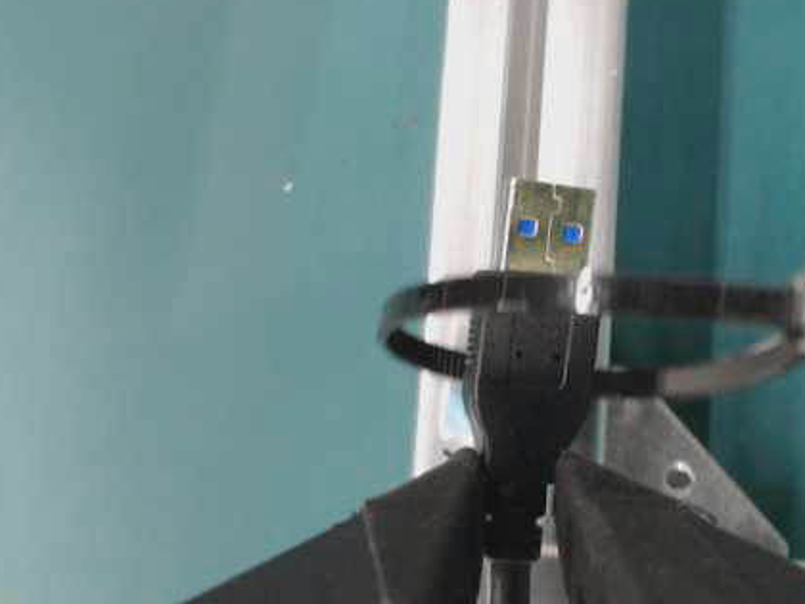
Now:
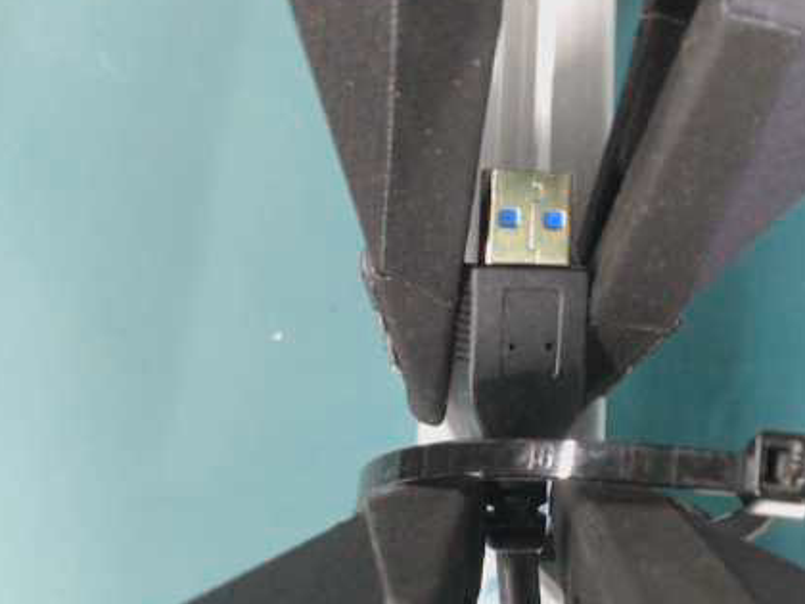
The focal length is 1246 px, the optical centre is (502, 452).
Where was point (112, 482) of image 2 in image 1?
[149, 371]
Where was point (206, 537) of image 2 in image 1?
[241, 427]
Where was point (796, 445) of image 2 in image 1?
out of view
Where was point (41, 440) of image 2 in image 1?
[80, 328]
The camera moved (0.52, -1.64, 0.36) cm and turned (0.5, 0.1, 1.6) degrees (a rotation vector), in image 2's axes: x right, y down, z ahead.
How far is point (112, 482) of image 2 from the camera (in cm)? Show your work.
Match in image 1: (149, 371)
Lens distortion: small
Without the rotation = (149, 371) rotated by (-0.5, -0.1, -1.6) degrees = (145, 392)
Disparity in y = 392 - 482 = -90 px
Pixels from centre = 392 - 452 = -60 px
Depth = (focal length * move down - pixels from centre * move ahead) / disparity = (1246 * (-1.64) - (-60) * 0.36) / (-90) = (-2043.44 - (-21.6)) / (-90) = -2021.84 / (-90) = 22.5 cm
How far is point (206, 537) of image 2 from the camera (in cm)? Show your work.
Match in image 1: (241, 427)
Lens distortion: small
Without the rotation = (241, 427) rotated by (-0.5, -0.1, -1.6) degrees = (238, 445)
Disparity in y = 445 - 537 = -92 px
Pixels from centre = 445 - 452 = -7 px
Depth = (focal length * move down - pixels from centre * move ahead) / disparity = (1246 * (-1.64) - (-7) * 0.36) / (-92) = (-2043.44 - (-2.52)) / (-92) = -2040.92 / (-92) = 22.2 cm
